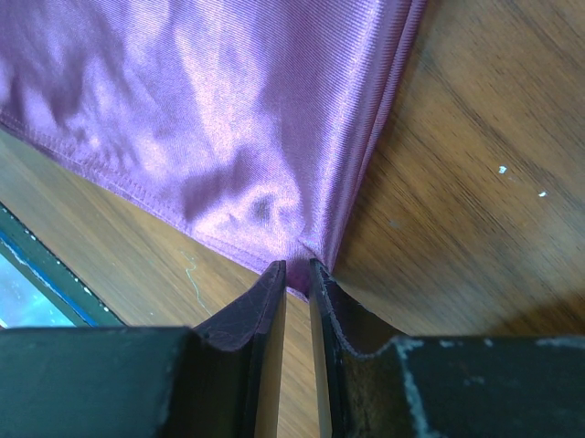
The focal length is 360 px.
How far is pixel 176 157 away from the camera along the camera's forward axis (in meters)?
0.157

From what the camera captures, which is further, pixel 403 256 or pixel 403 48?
pixel 403 256

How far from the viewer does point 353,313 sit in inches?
3.49

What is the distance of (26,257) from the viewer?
361mm

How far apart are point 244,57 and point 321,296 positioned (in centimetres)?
7.9

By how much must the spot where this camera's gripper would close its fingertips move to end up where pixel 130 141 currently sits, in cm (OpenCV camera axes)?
(-7.8, -5.7, 1.8)

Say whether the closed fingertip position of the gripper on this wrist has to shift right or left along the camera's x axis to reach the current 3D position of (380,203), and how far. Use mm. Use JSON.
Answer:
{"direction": "right", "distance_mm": 28}

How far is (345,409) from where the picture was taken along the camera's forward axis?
0.198 feet

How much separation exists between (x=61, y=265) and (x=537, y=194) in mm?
370

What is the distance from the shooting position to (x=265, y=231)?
15.1 centimetres

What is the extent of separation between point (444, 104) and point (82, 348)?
9.4 cm

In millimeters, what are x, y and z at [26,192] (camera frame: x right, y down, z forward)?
(-213, -25, 277)

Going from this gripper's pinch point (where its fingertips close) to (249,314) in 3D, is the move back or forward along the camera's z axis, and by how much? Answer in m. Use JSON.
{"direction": "back", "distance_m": 0.061}

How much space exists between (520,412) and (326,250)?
10.8cm

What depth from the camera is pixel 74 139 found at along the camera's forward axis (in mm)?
190

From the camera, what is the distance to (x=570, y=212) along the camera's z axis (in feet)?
0.303

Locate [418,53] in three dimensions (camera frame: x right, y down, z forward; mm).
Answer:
(30, -43, 90)

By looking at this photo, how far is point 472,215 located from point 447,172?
0.016m

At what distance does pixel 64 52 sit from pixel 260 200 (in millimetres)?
111

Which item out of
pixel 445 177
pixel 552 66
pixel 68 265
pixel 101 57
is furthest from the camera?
pixel 68 265

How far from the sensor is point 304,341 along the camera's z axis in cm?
19.3

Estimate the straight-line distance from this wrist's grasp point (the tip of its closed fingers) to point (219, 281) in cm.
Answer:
6.9

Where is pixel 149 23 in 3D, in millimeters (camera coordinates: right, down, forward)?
(-53, -72, 126)

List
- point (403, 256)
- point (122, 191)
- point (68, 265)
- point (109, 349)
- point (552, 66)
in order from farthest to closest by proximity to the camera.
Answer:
1. point (68, 265)
2. point (122, 191)
3. point (403, 256)
4. point (552, 66)
5. point (109, 349)

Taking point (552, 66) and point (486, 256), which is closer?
point (552, 66)

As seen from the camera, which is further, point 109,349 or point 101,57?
point 101,57

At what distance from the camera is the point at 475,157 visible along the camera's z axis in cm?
9.7
